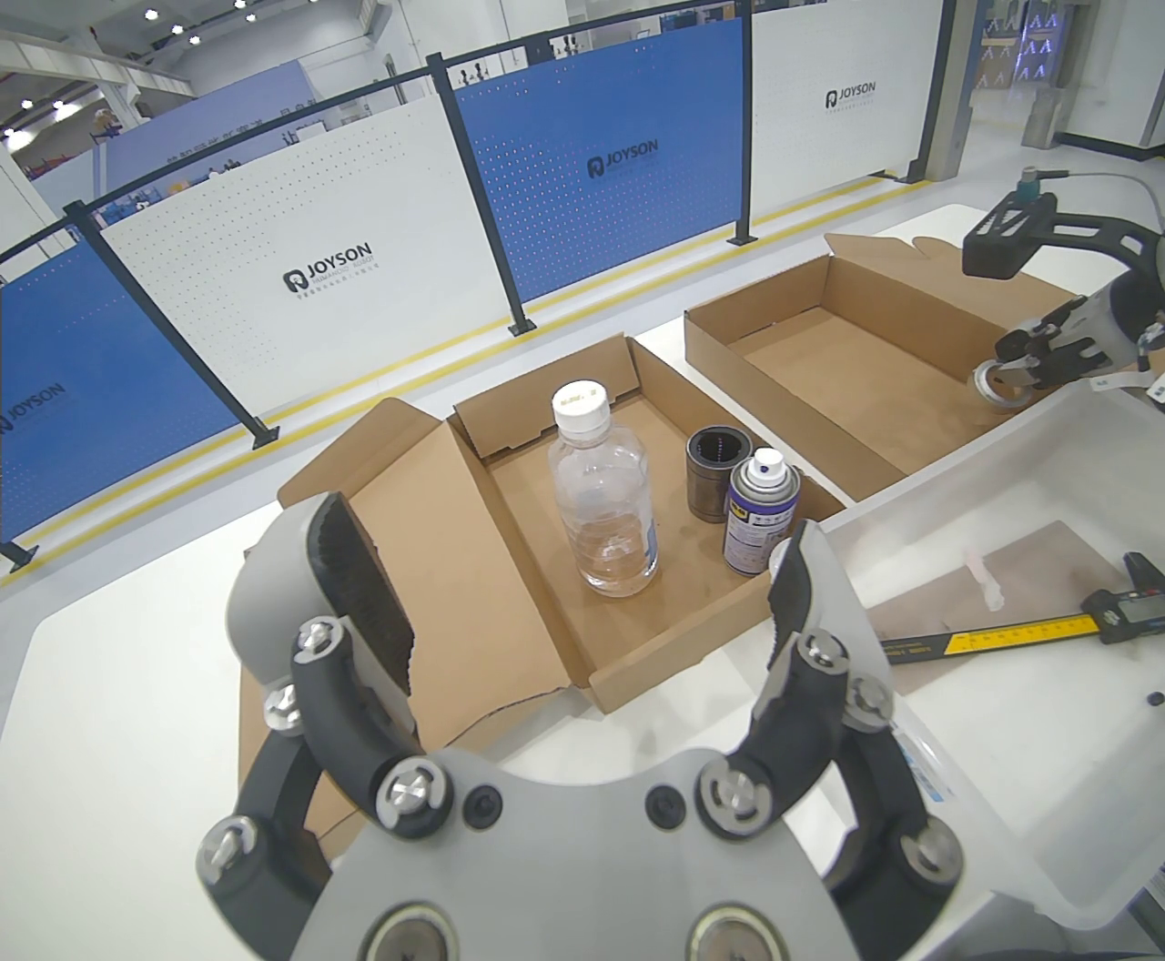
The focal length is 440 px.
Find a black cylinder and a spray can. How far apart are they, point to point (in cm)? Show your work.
Black cylinder: at (714, 449), depth ≈ 36.4 cm
Spray can: at (762, 491), depth ≈ 27.9 cm
Offset in the image plane ≈ 3.7 cm
Depth offset = 36.4 − 27.9 = 8.5 cm
Straight-line distance = √(offset in the image plane² + depth offset²) = √(3.7² + 8.5²) = 9.3 cm
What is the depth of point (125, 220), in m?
1.515
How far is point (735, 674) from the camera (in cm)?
30.2
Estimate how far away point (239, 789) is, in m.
0.313
